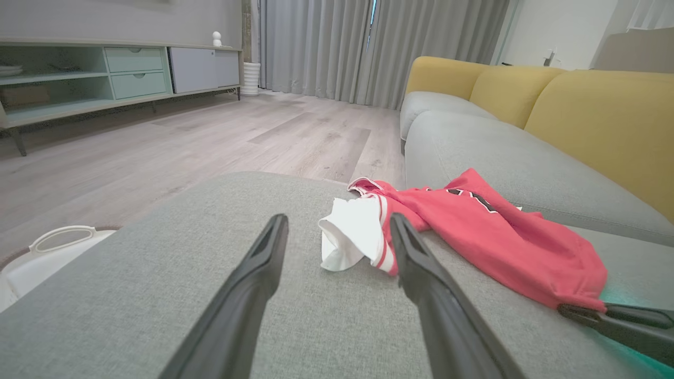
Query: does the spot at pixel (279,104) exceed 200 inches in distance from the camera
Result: No.
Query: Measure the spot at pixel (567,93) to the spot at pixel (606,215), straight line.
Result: 35.5 inches.
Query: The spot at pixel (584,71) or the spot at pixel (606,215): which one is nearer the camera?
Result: The spot at pixel (606,215).
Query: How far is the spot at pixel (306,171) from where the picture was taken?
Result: 53.2 inches.
